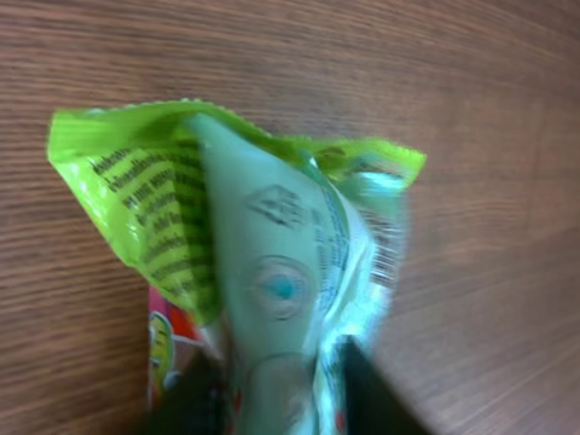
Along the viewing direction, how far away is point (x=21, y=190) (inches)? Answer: 4 inches
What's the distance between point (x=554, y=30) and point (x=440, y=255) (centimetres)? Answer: 18 centimetres
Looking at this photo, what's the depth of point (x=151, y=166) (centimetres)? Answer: 10 centimetres
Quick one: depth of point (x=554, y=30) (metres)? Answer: 0.26 metres
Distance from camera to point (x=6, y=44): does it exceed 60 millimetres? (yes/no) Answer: yes
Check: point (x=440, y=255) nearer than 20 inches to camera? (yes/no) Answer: yes
